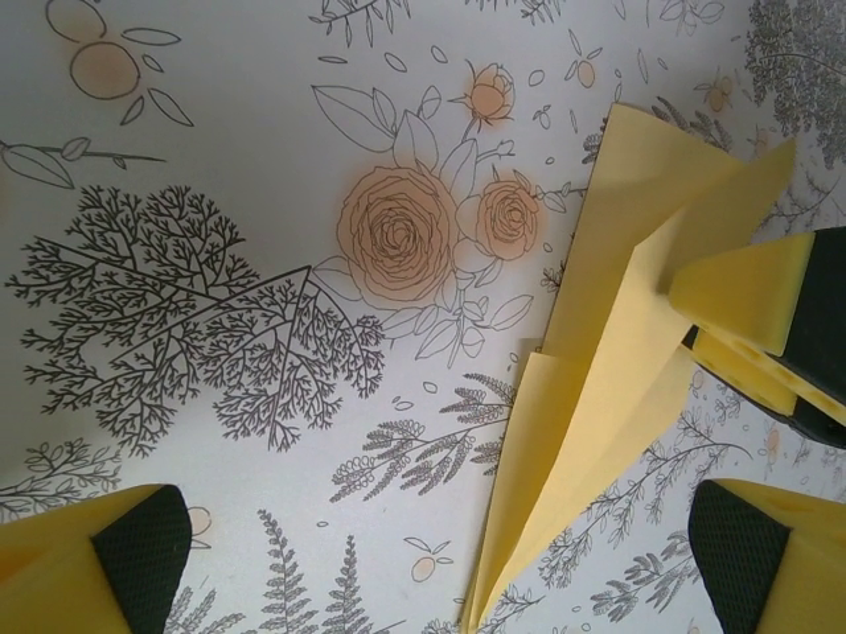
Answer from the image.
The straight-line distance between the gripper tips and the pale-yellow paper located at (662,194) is 16.5 cm.
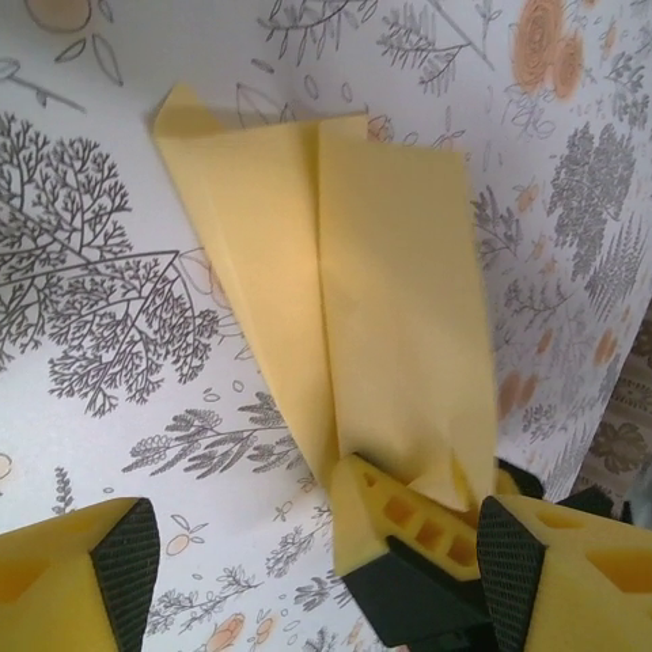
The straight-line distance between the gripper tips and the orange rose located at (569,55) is 27.2 cm.
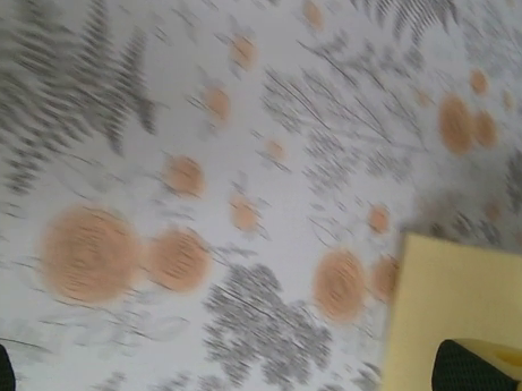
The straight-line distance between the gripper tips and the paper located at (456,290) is 22.1 cm.
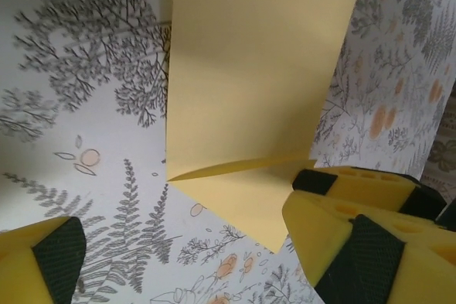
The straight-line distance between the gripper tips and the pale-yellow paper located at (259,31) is 9.0 cm.
